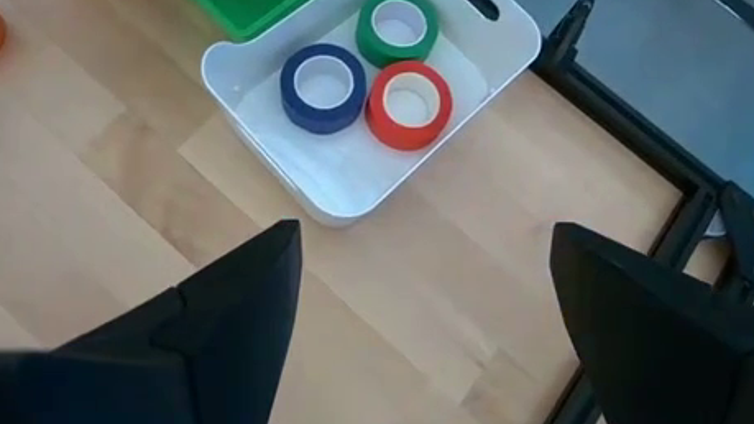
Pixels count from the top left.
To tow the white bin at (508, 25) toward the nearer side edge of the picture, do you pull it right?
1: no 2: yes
2
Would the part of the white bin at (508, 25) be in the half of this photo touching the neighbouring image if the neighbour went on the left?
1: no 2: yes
1
